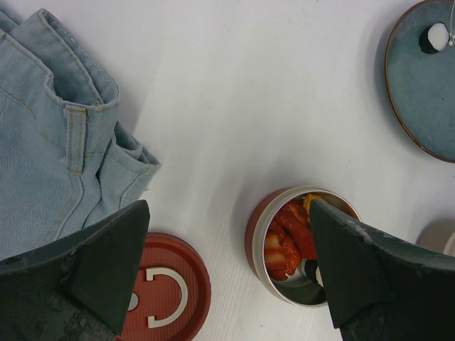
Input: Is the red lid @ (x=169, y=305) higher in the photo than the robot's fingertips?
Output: No.
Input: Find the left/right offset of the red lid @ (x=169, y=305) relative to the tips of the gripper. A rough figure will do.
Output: Roughly 0.06 m to the left.
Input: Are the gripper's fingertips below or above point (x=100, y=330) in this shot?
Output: In the shot, the gripper's fingertips are above point (x=100, y=330).
